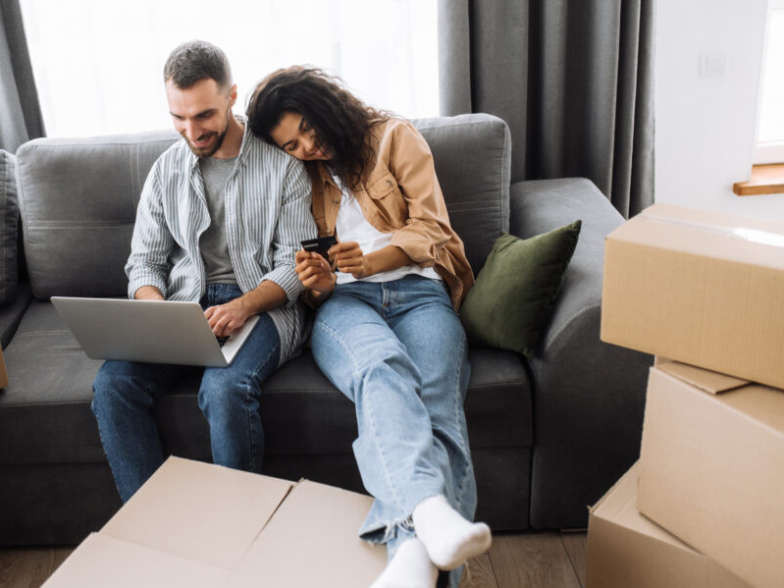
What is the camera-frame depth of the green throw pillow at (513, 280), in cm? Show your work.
Edge pixels: (578, 219), (523, 356)
Actual span across the line of sight ≈ 31.4 cm
Apparent span = sqrt((578 - 523)^2 + (356 - 219)^2) = 148 px
Focal length ≈ 770 px
Depth = focal length * actual span / apparent span = 770 * 31.4 / 148 = 163.4 cm
